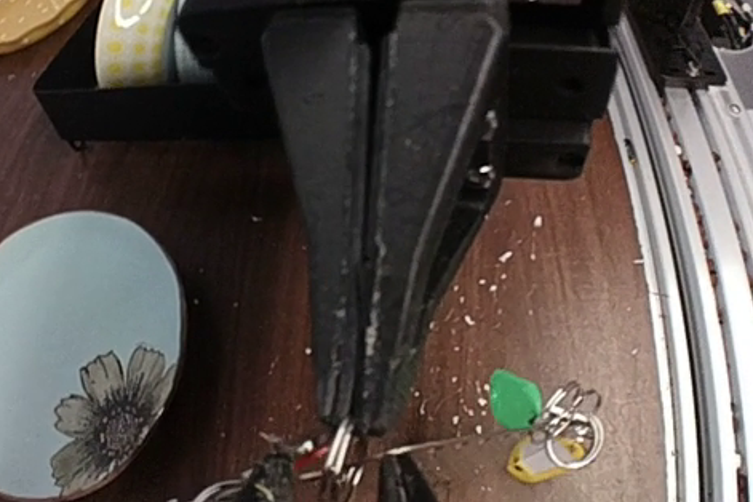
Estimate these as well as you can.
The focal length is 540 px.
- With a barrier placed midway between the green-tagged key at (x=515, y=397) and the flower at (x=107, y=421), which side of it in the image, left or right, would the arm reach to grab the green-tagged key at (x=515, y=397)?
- Right
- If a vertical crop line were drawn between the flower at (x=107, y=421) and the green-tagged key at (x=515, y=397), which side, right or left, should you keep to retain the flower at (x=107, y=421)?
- Left
